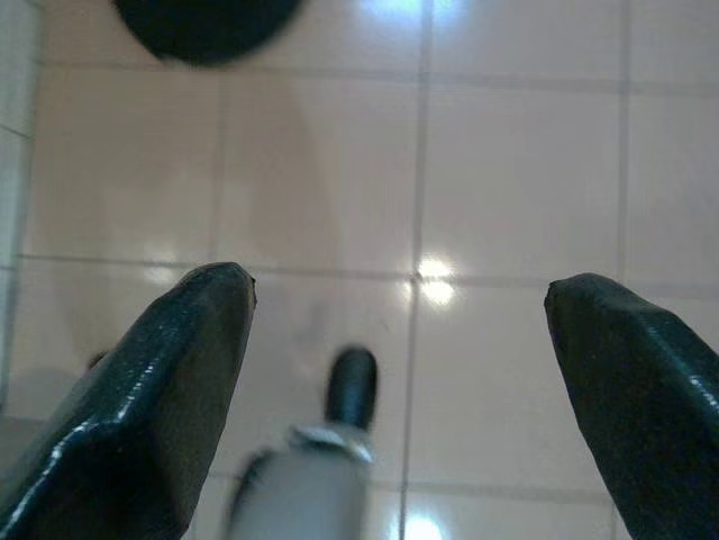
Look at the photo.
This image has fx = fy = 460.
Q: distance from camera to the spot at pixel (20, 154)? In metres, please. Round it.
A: 0.66 m
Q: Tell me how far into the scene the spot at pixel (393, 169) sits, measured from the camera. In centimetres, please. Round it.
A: 65 cm
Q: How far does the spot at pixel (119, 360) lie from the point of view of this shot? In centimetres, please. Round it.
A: 6 cm
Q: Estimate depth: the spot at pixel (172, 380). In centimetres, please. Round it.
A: 6 cm
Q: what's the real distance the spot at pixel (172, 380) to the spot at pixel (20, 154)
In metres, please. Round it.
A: 0.78 m
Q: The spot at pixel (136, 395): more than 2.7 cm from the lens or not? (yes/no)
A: yes
